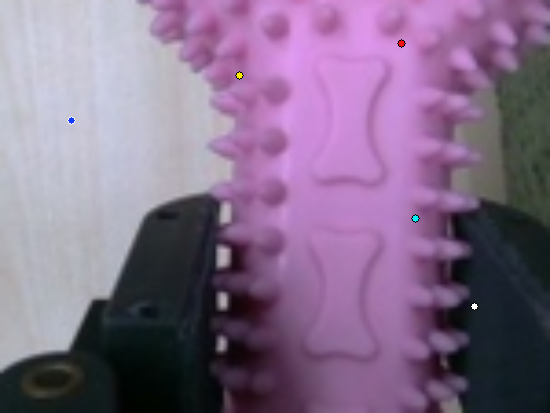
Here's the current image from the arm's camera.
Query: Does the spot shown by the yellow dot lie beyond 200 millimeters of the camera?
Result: no
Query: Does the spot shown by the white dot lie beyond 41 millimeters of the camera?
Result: yes
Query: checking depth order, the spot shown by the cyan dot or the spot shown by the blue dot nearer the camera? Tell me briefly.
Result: The spot shown by the cyan dot is nearer.
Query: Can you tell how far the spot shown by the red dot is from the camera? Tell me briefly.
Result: The spot shown by the red dot sits about 80 millimeters away.
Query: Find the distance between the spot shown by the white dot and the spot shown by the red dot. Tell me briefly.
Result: Somewhere around 29 millimeters.
